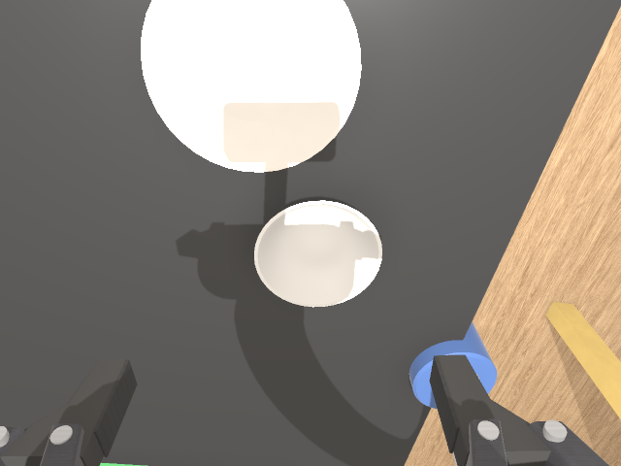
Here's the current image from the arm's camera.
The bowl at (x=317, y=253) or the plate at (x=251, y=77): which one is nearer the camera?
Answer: The plate
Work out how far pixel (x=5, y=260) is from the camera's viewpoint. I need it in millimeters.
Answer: 397 mm
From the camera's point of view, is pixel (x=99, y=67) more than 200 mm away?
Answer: Yes
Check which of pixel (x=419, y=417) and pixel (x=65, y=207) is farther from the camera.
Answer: Pixel (x=419, y=417)
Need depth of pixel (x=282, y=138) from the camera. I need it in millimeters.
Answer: 335 mm
